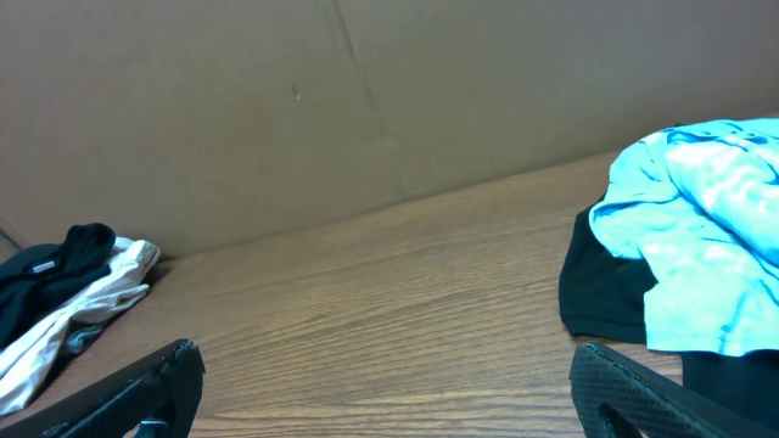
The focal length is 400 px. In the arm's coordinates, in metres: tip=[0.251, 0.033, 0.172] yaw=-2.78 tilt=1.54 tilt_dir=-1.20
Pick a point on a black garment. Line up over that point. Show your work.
Black garment: pixel (609, 292)
Spot straight below the gripper: below the picture
Error right in the picture ≈ 0.135 m
Error up in the picture ≈ 0.199 m
Picture right, in the arm's axes = (cos(yaw), sin(yaw)) = (cos(-2.78), sin(-2.78)) = (-0.935, -0.354)
Picture up, in the arm's axes = (-sin(yaw), cos(yaw)) = (0.354, -0.935)
Move = error right × picture right + error up × picture up = 0.135 × (-0.935, -0.354) + 0.199 × (0.354, -0.935) = (-0.056, -0.234) m
Goal = tip + move = (0.251, 0.033) + (-0.056, -0.234) = (0.195, -0.201) m
Distance to move = √((-0.056)² + (-0.234)²) = 0.241 m
Lined up before moving (within 0.02 m)? 0.241 ≥ 0.02, so no
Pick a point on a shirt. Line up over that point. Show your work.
Shirt: pixel (713, 231)
Spot straight below the gripper: below the picture
Error right in the picture ≈ 0.231 m
Error up in the picture ≈ 0.218 m
Picture right, in the arm's axes = (cos(yaw), sin(yaw)) = (cos(-2.78), sin(-2.78)) = (-0.935, -0.354)
Picture up, in the arm's axes = (-sin(yaw), cos(yaw)) = (0.354, -0.935)
Move = error right × picture right + error up × picture up = 0.231 × (-0.935, -0.354) + 0.218 × (0.354, -0.935) = (-0.139, -0.286) m
Goal = tip + move = (0.251, 0.033) + (-0.139, -0.286) = (0.112, -0.253) m
Distance to move = √((-0.139)² + (-0.286)²) = 0.318 m
Lined up before moving (within 0.02 m)? 0.318 ≥ 0.02, so no
